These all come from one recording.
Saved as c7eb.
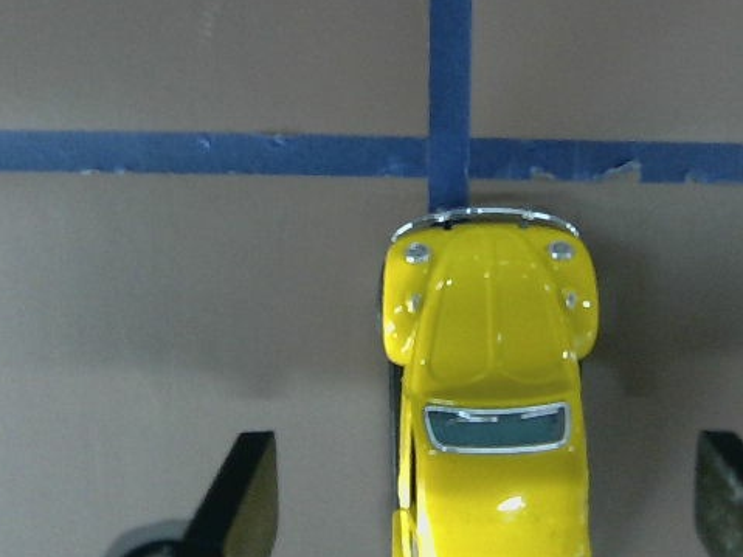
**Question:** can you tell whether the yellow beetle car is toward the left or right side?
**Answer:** right

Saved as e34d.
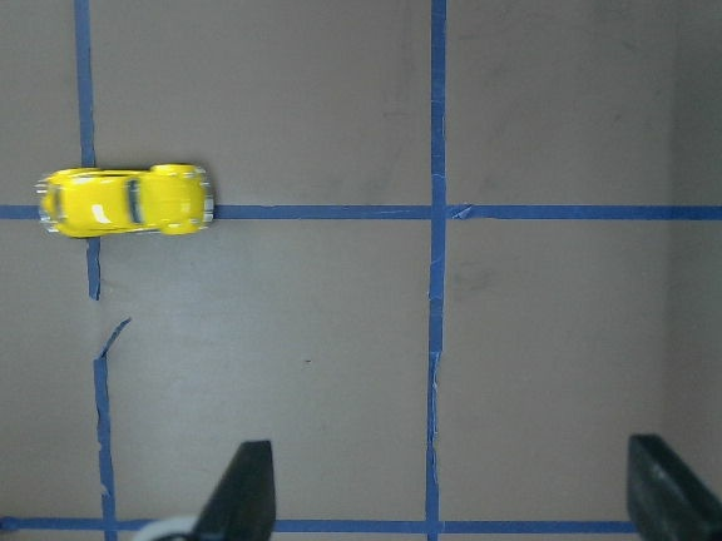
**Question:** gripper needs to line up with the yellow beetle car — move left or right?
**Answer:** left

